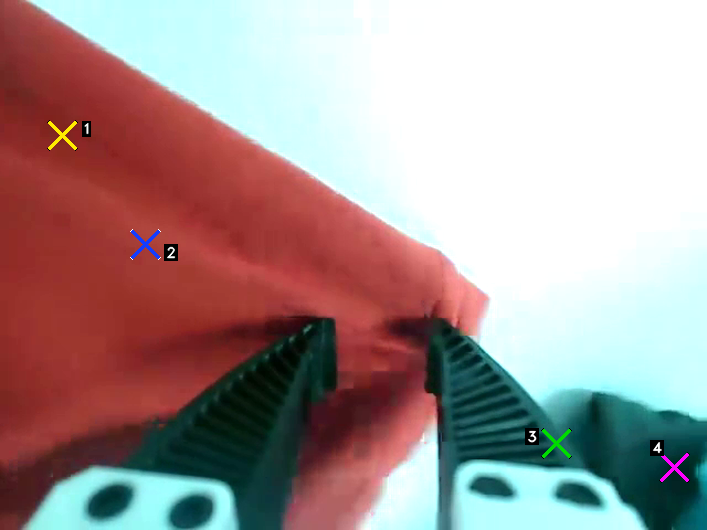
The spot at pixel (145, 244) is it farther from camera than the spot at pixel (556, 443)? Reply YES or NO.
YES
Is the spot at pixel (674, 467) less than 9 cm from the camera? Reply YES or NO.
NO
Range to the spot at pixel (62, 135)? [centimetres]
11.3
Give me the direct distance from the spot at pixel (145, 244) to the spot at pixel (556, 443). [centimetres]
10.1
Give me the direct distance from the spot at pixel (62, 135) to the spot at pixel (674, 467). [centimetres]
17.1
